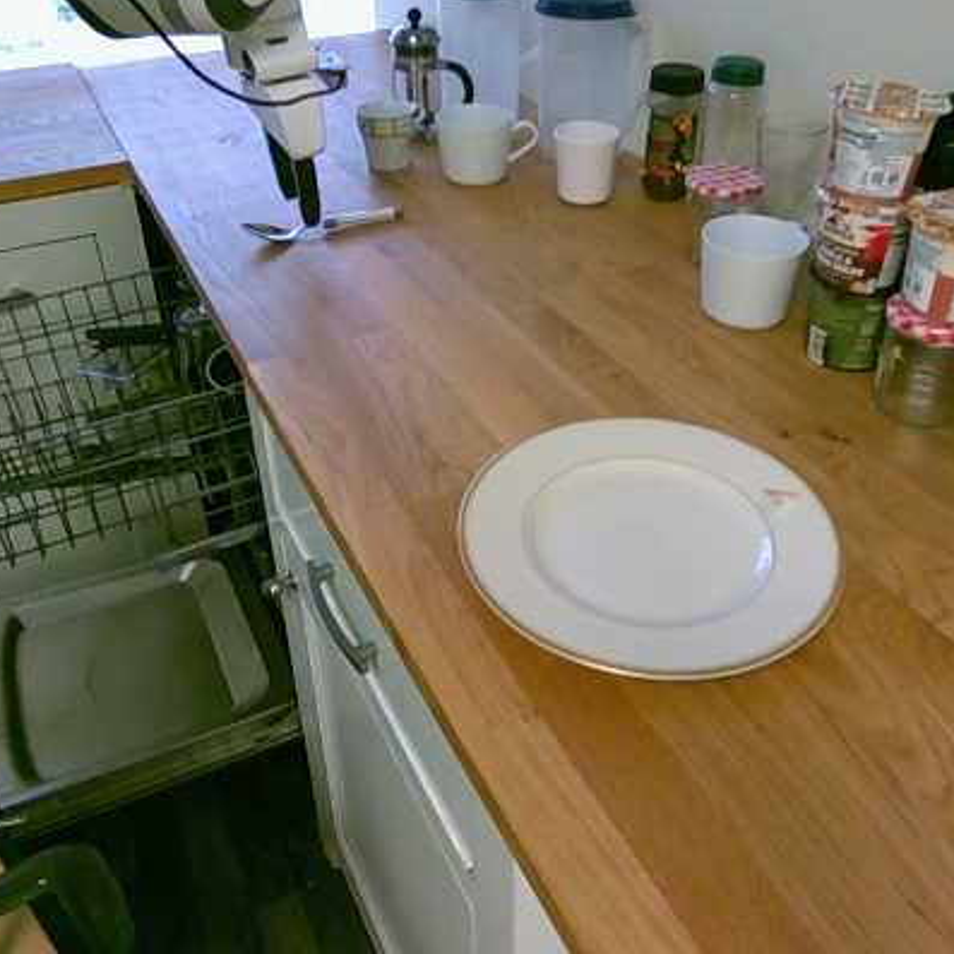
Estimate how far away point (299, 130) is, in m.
0.913
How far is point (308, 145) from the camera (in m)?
0.923
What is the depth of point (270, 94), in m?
0.894
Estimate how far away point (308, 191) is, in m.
0.996
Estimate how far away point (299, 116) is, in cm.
90.7
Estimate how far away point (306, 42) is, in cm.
90.8
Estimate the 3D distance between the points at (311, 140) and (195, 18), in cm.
15.7
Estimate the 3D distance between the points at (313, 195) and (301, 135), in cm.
9.7
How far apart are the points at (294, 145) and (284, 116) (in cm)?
2.9
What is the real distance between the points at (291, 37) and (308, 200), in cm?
17.1
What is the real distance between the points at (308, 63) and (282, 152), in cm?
18.2
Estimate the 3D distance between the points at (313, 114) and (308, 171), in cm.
8.3
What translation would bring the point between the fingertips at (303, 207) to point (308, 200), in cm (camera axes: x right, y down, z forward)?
1.7, 0.3, -5.8
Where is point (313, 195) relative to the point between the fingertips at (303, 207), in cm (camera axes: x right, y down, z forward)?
2.3, -0.2, -5.9
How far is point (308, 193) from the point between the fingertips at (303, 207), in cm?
6.6
